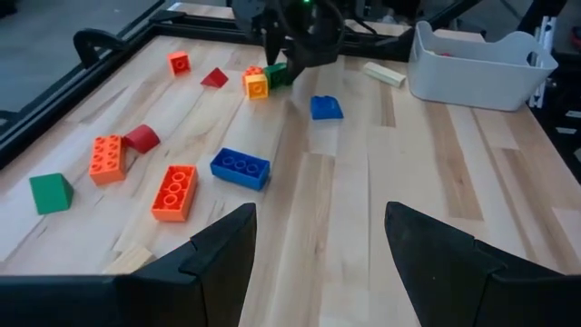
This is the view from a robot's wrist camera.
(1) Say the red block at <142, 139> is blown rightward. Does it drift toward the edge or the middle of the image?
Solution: the middle
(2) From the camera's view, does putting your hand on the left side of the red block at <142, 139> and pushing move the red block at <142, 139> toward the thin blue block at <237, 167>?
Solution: yes
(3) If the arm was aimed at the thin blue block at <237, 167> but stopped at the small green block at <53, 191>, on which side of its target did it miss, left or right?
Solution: left
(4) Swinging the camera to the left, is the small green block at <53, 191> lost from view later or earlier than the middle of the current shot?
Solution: later
